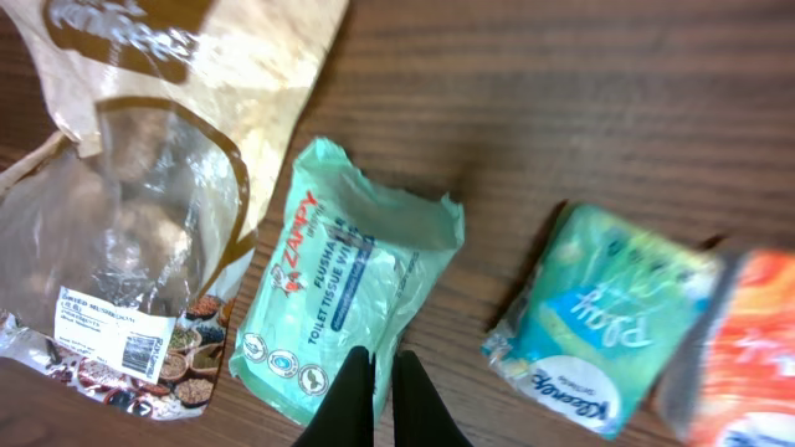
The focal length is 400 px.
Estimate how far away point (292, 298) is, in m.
0.166
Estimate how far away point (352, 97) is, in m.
0.180
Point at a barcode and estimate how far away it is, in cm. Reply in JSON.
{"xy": [142, 347], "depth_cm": 18.4}
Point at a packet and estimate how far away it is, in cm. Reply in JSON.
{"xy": [370, 240], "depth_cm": 14.8}
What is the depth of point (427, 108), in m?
0.174
